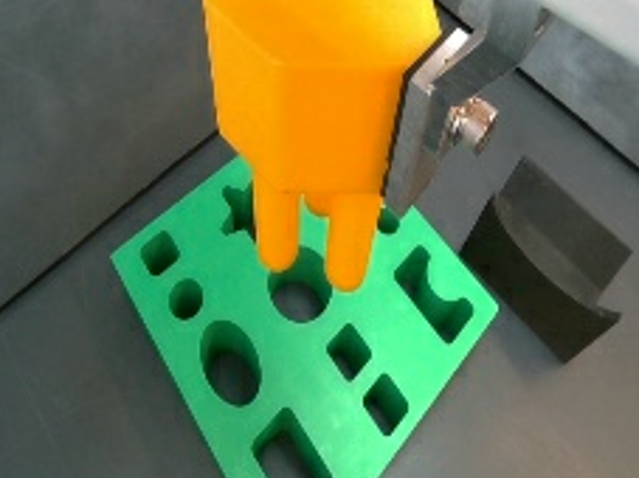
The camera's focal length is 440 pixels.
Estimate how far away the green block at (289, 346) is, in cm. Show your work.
True span: about 22.7 cm
Opposite edges: (196, 420), (435, 233)
Span in pixels = sqrt((435 - 196)^2 + (420 - 233)^2) = 303 px
Distance = focal length * true span / span in pixels = 440 * 22.7 / 303 = 33.0 cm
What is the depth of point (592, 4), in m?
0.064
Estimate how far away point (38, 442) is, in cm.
33.4
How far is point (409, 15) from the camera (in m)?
0.119
